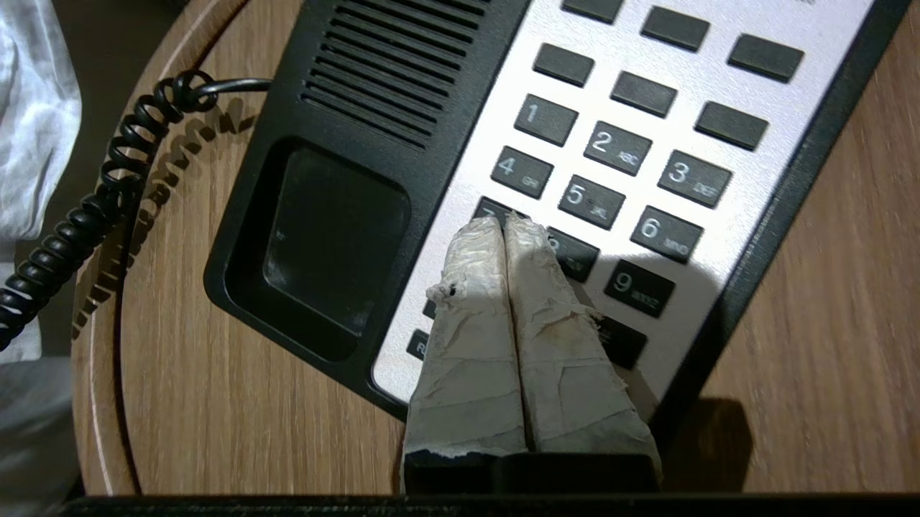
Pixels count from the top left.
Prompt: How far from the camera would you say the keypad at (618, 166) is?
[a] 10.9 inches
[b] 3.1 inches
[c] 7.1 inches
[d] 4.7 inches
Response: d

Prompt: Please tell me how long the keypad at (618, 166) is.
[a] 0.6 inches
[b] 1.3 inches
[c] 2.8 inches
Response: a

